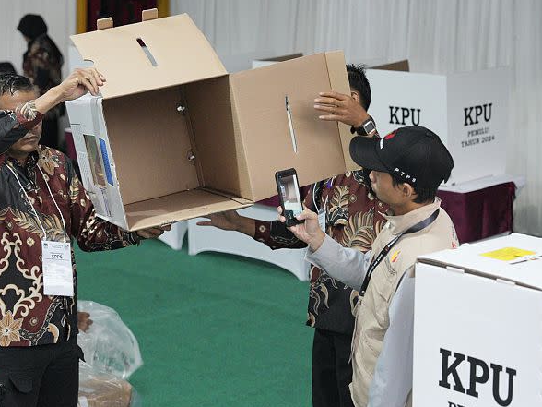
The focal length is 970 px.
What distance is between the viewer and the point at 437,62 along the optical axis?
6.94 metres

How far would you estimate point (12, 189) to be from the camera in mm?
2393

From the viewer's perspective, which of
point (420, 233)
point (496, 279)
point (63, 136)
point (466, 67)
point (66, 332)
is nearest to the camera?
point (496, 279)

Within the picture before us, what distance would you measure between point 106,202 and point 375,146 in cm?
68

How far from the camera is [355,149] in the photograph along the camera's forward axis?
2.15m

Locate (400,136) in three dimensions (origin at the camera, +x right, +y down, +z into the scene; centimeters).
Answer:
(27, -14, 206)

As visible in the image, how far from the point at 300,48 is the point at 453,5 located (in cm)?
156

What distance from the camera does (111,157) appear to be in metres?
2.16

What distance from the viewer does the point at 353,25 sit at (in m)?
7.44

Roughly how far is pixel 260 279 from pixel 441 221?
3673 mm

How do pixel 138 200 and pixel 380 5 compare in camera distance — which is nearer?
pixel 138 200

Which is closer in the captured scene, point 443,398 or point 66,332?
point 443,398

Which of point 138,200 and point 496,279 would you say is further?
point 138,200

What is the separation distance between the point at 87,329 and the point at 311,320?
4.17 ft

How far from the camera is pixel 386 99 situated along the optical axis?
5106mm

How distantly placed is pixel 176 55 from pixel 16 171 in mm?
524

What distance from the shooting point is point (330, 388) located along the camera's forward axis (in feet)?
9.26

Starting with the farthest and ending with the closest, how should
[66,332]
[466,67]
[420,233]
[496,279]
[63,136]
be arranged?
[63,136], [466,67], [66,332], [420,233], [496,279]

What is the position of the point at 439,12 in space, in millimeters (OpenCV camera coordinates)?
(1182, -1342, 6843)

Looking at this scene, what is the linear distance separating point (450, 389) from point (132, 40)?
3.71 feet

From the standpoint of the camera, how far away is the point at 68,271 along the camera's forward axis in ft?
7.87

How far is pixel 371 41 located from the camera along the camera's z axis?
7331 millimetres

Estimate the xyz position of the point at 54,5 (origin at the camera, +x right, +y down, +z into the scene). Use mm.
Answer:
(-2246, -2050, 10001)
